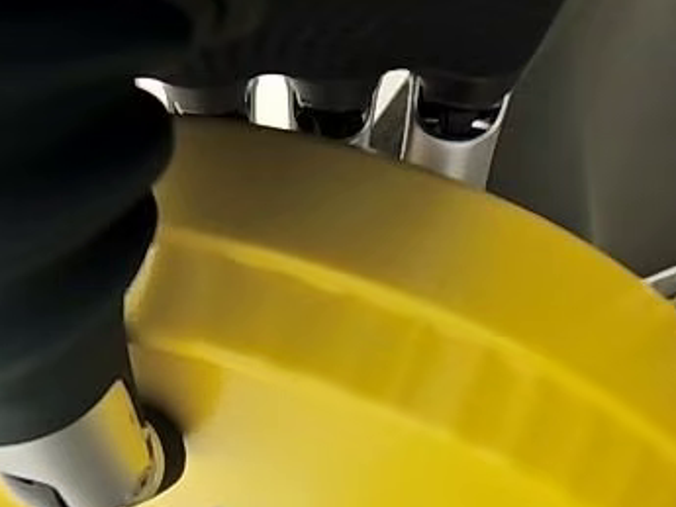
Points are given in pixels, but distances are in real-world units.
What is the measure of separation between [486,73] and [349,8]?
25 millimetres

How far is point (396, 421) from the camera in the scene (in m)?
0.083

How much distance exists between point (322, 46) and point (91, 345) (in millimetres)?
41

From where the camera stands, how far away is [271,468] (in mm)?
114

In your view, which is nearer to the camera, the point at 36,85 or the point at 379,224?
the point at 36,85

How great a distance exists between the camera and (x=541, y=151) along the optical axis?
17.6 cm

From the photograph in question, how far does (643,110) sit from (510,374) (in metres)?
0.094

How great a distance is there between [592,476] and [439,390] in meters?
0.025

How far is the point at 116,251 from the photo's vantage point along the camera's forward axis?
6.0cm

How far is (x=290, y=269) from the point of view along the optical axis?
85 mm

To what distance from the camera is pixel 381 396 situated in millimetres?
82

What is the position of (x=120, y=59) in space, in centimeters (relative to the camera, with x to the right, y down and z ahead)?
(-1.7, -1.5, 4.9)

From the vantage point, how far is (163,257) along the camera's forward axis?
3.43 inches

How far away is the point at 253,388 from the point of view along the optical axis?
0.302ft

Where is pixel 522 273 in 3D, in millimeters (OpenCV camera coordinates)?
(25, 3, 90)

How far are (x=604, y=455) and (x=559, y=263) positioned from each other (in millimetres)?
28

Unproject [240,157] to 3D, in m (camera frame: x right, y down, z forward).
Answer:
(-0.014, -0.014, 0.092)

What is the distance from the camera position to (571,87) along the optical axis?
0.532ft

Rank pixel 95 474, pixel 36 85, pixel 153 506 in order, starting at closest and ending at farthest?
pixel 36 85
pixel 95 474
pixel 153 506

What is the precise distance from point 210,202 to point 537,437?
0.183 feet

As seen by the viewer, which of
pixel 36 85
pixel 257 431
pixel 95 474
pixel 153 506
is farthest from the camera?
pixel 153 506

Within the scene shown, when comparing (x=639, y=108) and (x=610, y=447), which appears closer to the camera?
(x=610, y=447)
